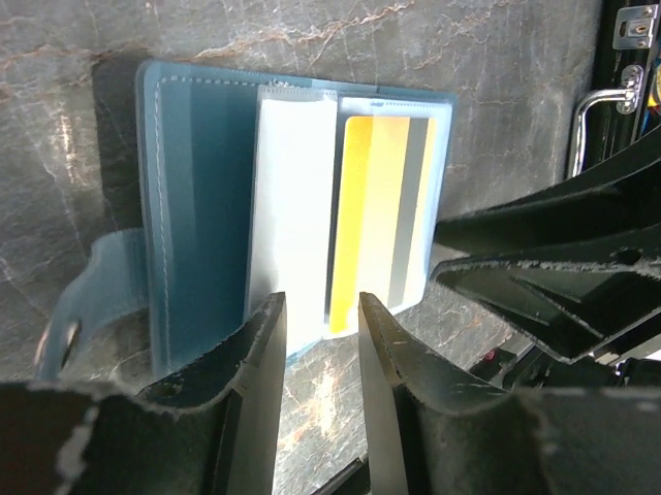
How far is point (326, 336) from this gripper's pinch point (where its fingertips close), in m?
0.038

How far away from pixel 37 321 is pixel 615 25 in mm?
404

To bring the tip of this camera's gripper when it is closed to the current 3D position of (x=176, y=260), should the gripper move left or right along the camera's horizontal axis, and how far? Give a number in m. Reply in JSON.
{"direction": "left", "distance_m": 0.043}

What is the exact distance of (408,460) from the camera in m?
0.059

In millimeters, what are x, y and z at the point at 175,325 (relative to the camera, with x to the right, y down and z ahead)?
(-48, 24, 137)

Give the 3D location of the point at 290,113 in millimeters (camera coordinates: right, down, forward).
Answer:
(-13, -42, 140)

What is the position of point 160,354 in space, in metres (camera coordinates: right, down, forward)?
(-0.052, 0.033, 0.137)

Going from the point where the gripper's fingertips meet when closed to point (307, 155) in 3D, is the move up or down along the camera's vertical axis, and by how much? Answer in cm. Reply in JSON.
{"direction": "up", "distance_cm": 5.0}

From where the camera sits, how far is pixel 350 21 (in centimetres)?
15.9

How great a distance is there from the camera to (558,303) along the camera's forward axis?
0.207 metres

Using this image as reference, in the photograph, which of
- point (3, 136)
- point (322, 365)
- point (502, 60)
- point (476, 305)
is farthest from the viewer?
point (476, 305)

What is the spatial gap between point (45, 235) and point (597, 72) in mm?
403

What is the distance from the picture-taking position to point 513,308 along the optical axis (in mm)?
222

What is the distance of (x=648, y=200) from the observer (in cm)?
20.3

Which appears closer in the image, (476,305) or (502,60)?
(502,60)

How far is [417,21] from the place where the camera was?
0.609 ft

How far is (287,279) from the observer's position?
15.9 centimetres

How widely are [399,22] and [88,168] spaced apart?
0.430 ft

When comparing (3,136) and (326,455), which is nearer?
(3,136)

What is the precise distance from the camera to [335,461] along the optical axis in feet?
0.768

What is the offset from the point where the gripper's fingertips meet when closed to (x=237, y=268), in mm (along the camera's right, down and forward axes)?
(-29, -12, 0)

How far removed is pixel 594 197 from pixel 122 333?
0.204 m

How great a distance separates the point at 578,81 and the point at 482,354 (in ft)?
0.736

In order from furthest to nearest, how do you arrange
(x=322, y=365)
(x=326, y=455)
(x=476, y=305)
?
(x=476, y=305), (x=326, y=455), (x=322, y=365)

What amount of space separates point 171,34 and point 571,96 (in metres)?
0.324

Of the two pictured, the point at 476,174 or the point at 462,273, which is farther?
the point at 476,174

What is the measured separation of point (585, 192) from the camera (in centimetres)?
20.7
